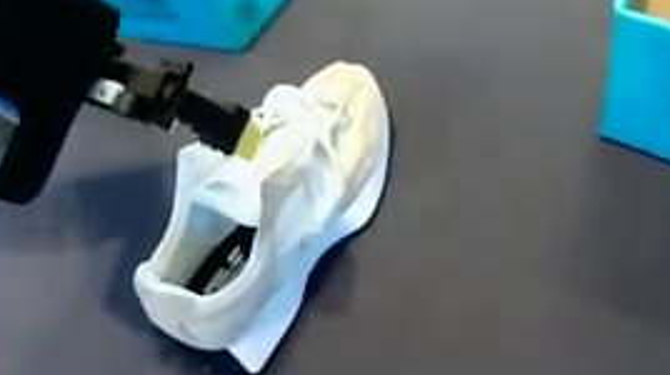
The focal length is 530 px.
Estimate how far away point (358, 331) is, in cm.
40.2
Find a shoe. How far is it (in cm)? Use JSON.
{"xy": [256, 218], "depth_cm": 36.0}
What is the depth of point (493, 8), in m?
0.498
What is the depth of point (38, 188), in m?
0.243
